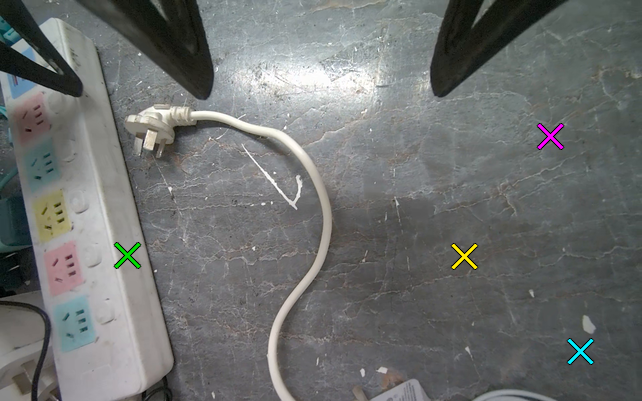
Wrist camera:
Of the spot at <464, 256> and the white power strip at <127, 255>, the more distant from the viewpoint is the white power strip at <127, 255>.
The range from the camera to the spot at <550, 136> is 14.7 centimeters.
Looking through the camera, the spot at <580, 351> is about 13.9 centimeters away.
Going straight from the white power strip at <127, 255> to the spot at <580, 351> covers 32.5 centimeters.
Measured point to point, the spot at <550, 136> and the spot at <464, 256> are 9.1 centimeters apart.
